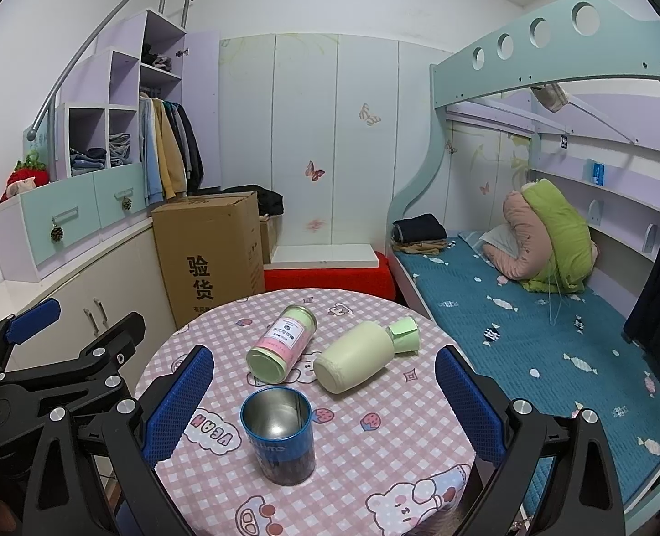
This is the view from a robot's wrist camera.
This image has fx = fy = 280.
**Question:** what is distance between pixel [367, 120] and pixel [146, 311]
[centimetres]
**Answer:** about 170 cm

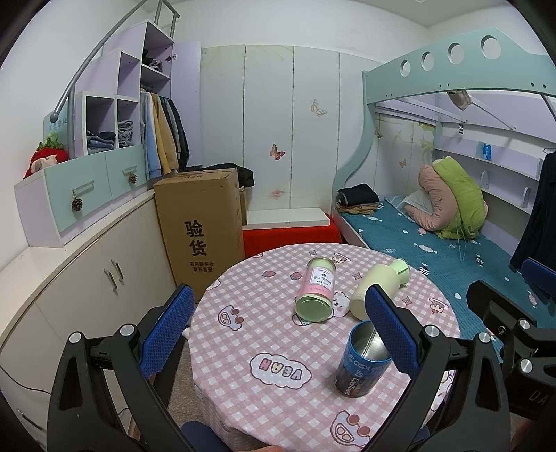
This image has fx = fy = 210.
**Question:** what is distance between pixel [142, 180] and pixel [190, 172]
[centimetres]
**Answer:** about 34 cm

